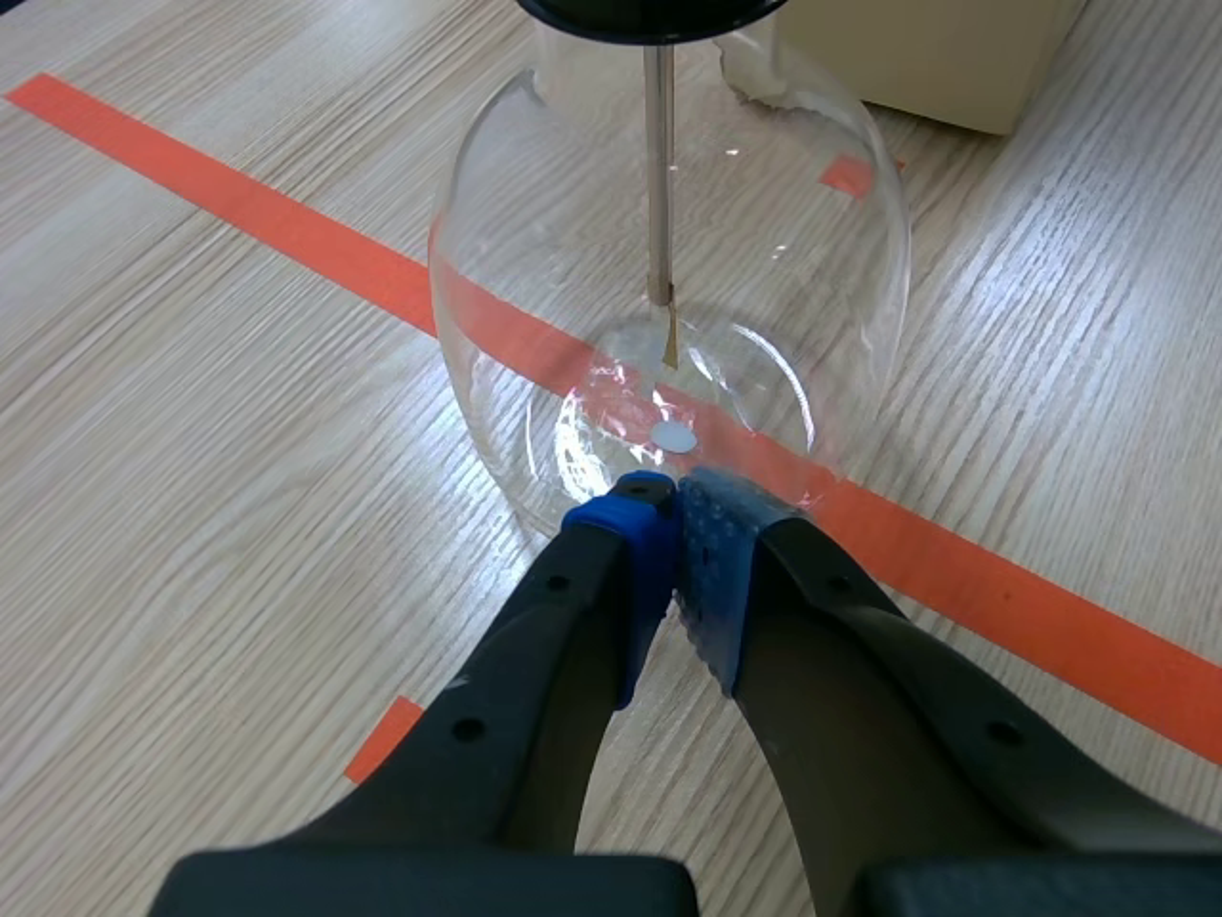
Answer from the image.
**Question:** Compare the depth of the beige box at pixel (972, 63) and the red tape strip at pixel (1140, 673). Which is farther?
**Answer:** beige box

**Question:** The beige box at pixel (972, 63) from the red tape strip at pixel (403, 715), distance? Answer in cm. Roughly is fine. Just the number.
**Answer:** 24

